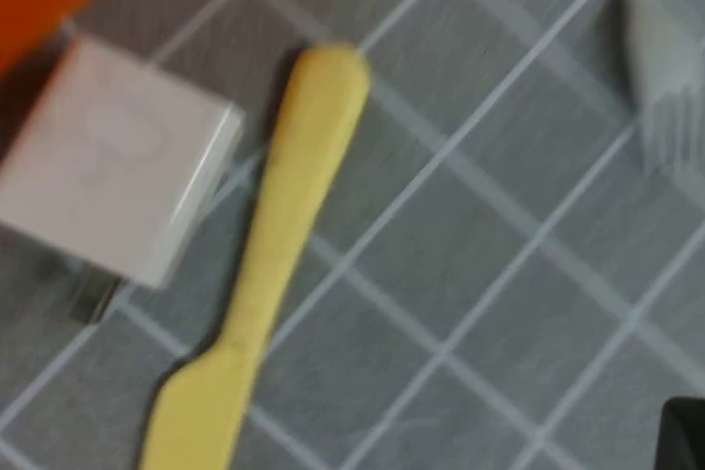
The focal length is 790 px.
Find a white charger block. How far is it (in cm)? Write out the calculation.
Position in the image: (111, 174)
Endpoints: (72, 255), (158, 68)
Apparent size = sqrt((158 - 72)^2 + (255 - 68)^2) = 206 px
Real size: about 5.0 cm
Depth = focal length * real size / apparent size = 790 * 5.0 / 206 = 19.2 cm
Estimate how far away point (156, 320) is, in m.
0.23
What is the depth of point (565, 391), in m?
0.27
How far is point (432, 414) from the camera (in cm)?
25.5
